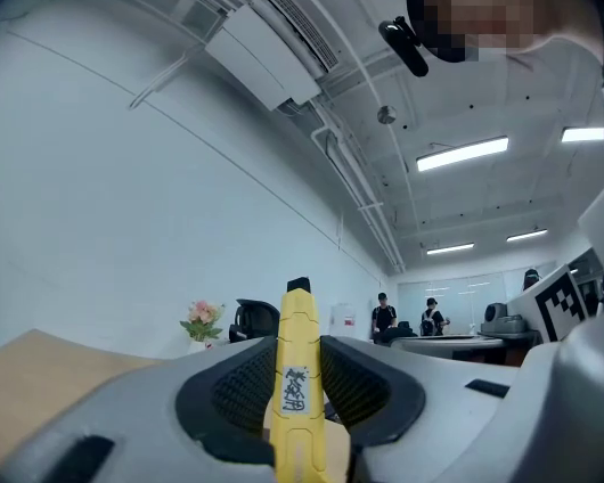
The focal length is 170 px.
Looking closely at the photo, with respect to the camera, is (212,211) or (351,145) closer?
(212,211)

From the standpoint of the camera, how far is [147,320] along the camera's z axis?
24.21 inches

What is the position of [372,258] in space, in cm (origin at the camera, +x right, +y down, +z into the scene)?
(163.2, 37.4, 383.3)

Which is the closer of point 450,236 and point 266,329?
point 266,329

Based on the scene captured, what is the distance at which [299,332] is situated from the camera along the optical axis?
108 mm

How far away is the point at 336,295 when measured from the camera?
85.78 inches

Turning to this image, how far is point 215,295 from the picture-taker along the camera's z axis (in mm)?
953

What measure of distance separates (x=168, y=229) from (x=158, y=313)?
454mm

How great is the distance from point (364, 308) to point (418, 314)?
2.546m

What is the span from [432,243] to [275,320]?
207.20 inches

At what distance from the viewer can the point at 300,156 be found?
2109 mm

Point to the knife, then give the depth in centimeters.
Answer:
[298,392], 7.9 centimeters

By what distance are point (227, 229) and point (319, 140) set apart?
54.43 inches

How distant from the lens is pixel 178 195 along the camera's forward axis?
867 millimetres

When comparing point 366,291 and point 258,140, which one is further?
point 366,291

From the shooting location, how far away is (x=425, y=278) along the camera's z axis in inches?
169.11

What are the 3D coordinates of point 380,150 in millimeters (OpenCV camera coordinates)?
(1239, -1446, 2451)

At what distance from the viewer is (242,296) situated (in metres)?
1.103
